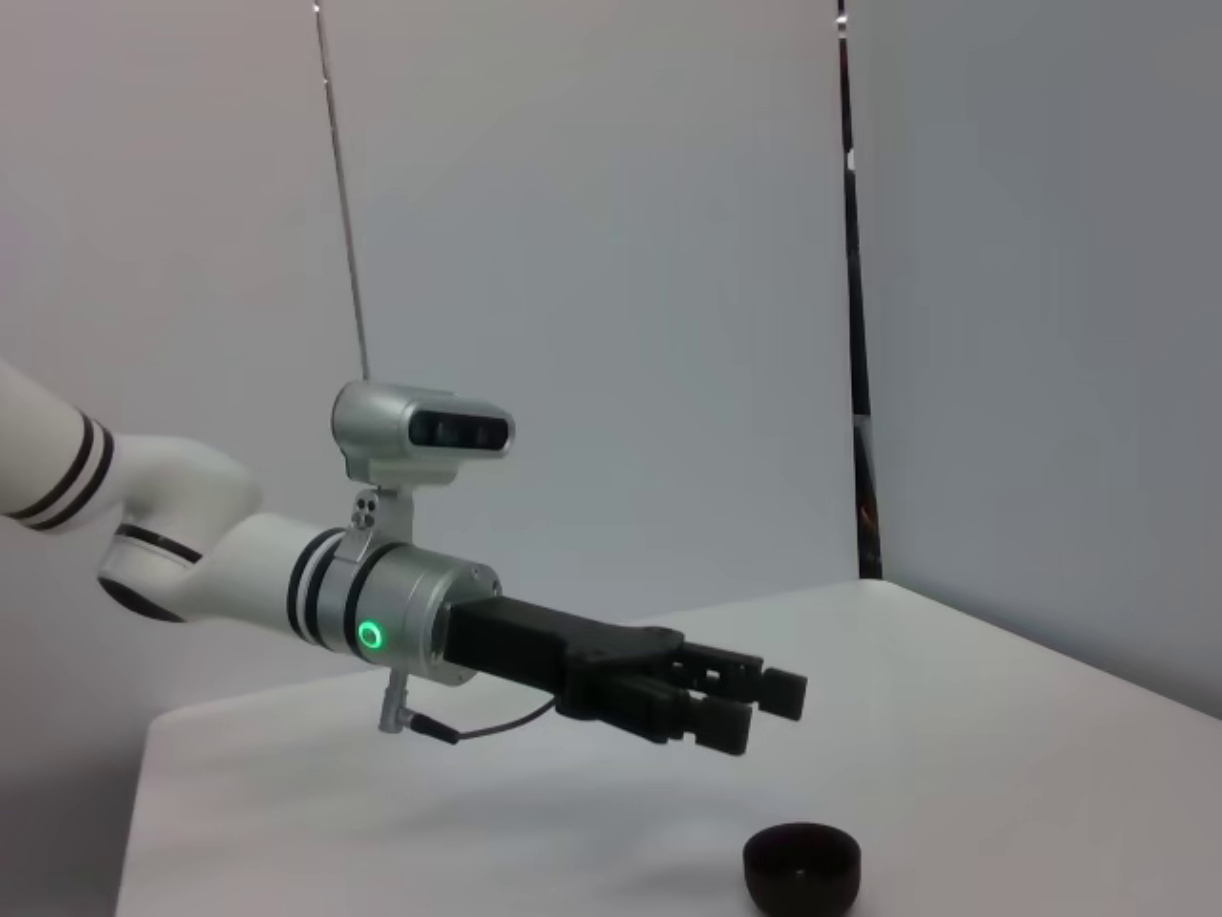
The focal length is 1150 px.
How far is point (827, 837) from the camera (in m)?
0.513
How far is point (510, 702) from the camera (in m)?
0.788
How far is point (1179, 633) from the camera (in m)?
0.719
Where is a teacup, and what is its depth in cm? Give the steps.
Position in the image: (802, 866)
Opposite edges: (745, 870), (860, 870)
Size in pixels = 860 - 745 = 115 px
Actual size ≈ 4.8 cm
Distance from the camera = focal length * actual size / size in pixels = 1150 * 4.8 / 115 = 48.0 cm
